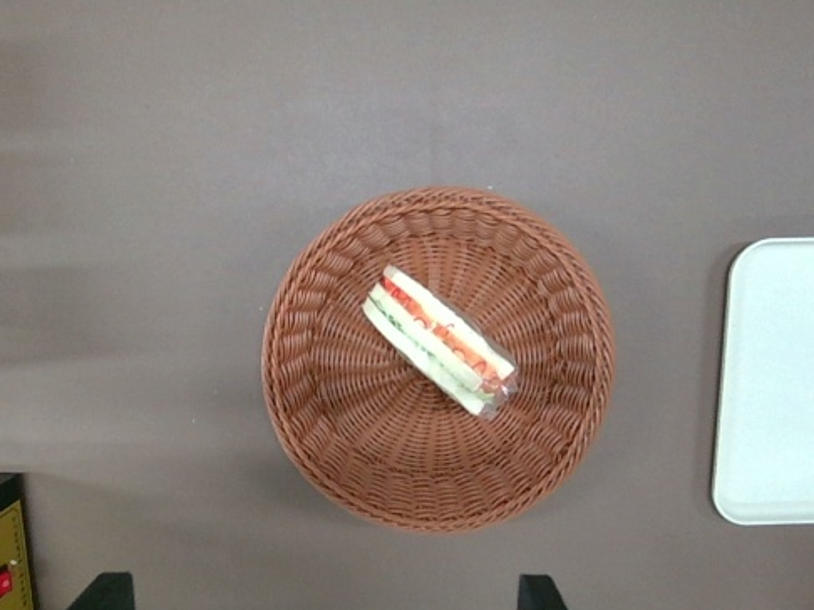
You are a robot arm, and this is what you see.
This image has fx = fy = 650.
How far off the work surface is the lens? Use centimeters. 58.8 cm
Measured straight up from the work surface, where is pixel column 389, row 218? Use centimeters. 5.1 cm
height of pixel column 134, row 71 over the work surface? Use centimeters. 0.0 cm
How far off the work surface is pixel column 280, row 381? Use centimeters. 4.7 cm
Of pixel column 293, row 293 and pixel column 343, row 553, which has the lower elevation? Pixel column 343, row 553
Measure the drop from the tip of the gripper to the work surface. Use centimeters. 43.8 cm
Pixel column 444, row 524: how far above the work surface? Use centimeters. 5.2 cm
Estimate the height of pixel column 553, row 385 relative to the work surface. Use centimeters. 1.6 cm
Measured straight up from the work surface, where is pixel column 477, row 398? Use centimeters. 11.8 cm
